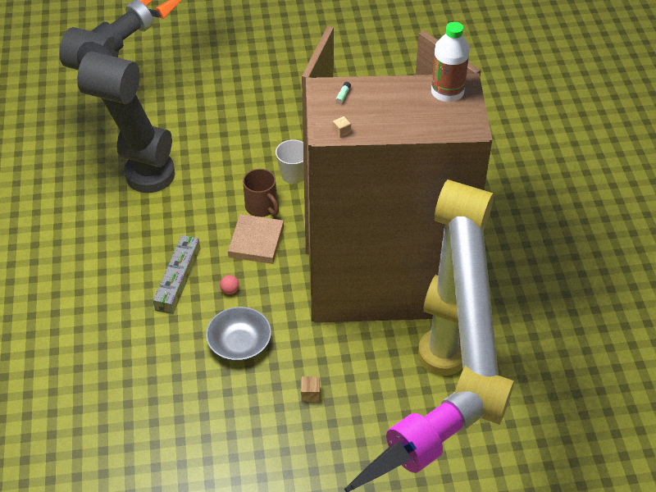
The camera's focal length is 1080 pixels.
Hey, which is nearer the camera, the cube seen at 341,126 or the box seen at 176,275?
the cube
Tell which is farther away: the battery seen at 343,93 or the cup seen at 291,161.
the cup
Assess if the surface at 27,450 is at a larger distance from the camera than the surface at 366,475.
yes
distance from camera to the surface at 175,384?
roughly 225 cm
